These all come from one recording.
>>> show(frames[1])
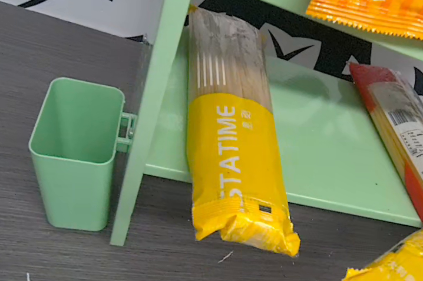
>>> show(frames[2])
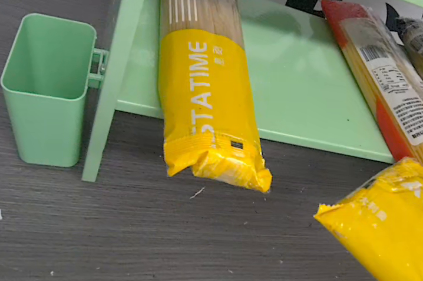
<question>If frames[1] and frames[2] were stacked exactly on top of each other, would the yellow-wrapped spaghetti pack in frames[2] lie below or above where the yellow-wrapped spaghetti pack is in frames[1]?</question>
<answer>Above.</answer>
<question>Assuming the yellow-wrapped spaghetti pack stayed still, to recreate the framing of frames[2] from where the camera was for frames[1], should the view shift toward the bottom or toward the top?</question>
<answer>Toward the bottom.</answer>
